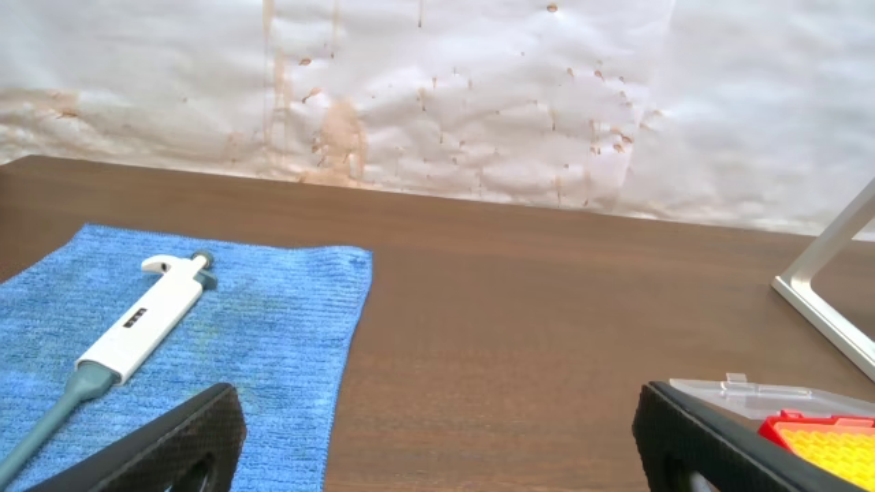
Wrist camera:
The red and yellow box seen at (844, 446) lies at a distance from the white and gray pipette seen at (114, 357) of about 44 centimeters.
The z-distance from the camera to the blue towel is 36 centimeters.
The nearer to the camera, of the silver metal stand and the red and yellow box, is the red and yellow box.
